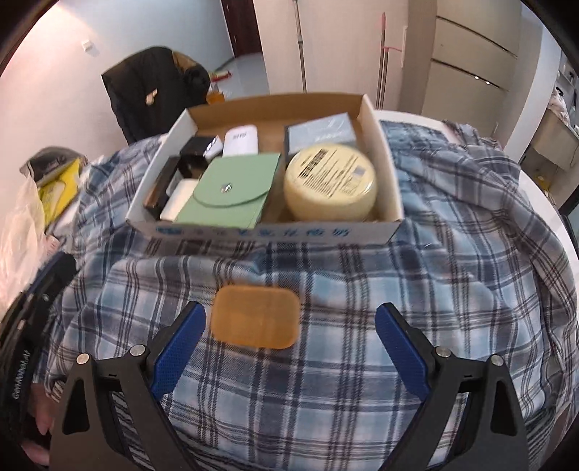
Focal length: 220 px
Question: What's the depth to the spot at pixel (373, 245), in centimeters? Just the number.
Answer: 17.7

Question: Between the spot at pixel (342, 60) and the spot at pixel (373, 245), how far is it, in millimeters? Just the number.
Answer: 1493

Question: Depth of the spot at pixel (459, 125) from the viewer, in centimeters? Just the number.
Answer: 24.3

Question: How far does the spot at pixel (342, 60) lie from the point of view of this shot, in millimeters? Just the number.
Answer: 1052

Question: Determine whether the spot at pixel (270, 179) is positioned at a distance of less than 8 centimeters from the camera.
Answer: no

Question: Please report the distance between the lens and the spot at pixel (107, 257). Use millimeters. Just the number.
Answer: 189

